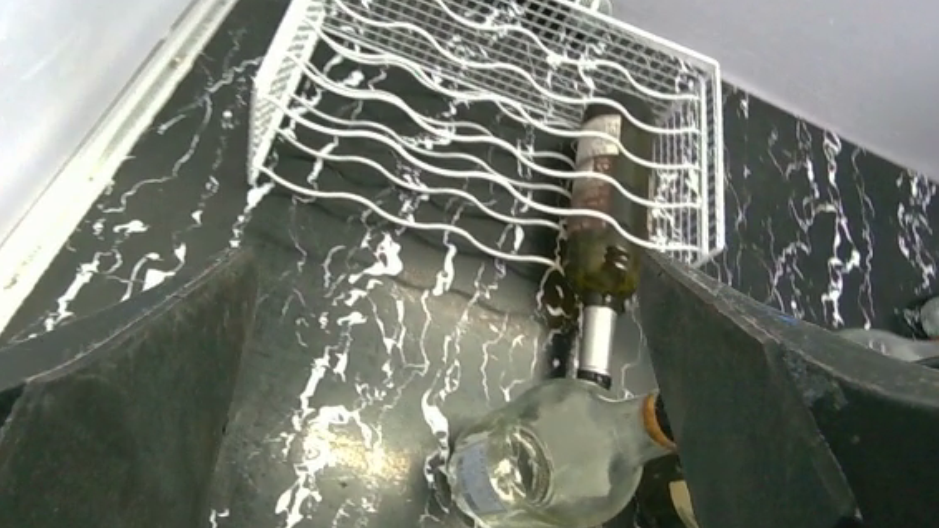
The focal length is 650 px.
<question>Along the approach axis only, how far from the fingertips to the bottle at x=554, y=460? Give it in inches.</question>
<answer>1.8 inches</answer>
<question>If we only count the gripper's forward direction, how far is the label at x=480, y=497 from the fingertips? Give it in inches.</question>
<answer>1.6 inches</answer>
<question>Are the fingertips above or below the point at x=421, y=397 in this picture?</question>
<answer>above</answer>
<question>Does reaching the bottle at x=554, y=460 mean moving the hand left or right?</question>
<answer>right</answer>
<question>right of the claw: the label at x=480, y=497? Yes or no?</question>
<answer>yes</answer>
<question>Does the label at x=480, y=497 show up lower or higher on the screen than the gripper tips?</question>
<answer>lower</answer>
